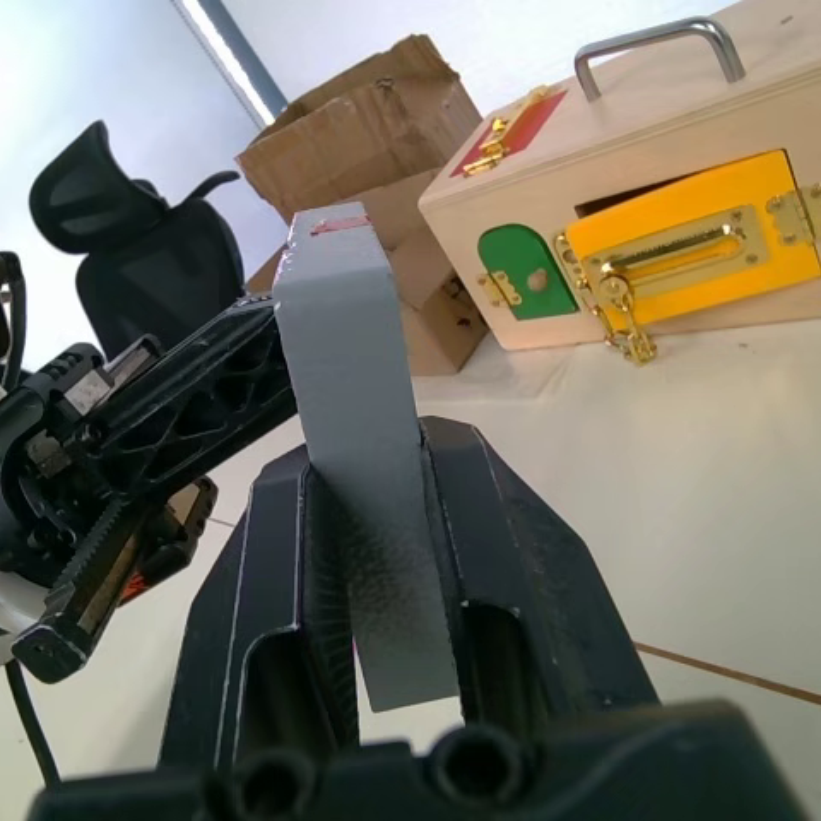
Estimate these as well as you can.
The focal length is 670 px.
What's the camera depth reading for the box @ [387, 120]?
54.1 centimetres
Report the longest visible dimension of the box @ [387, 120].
19.9 centimetres
